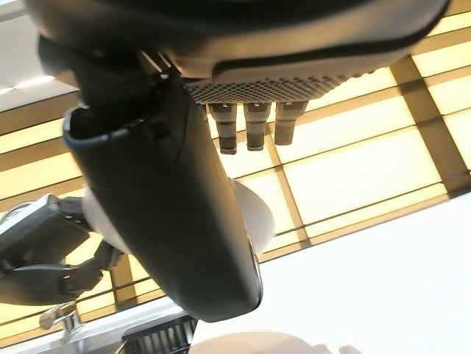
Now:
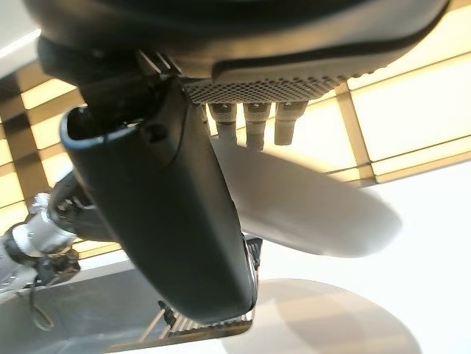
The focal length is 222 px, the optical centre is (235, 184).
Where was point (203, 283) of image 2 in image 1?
on the gripper
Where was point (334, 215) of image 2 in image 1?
hidden
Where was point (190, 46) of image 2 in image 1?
on the gripper
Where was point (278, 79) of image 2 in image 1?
on the gripper
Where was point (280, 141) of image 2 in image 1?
on the gripper
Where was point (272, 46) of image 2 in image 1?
on the gripper
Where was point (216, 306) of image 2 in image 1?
on the gripper
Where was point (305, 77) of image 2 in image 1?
on the gripper
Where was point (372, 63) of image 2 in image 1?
on the gripper
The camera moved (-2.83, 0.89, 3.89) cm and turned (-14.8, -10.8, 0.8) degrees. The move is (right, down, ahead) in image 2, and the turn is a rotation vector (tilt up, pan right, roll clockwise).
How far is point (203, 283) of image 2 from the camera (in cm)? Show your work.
In image 1: it moves with the camera, so can't triangulate
Depth by eye ≈ 7.9 cm
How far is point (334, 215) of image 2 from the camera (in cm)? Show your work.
In image 1: hidden, so can't triangulate
Depth by eye ≈ 13.2 cm
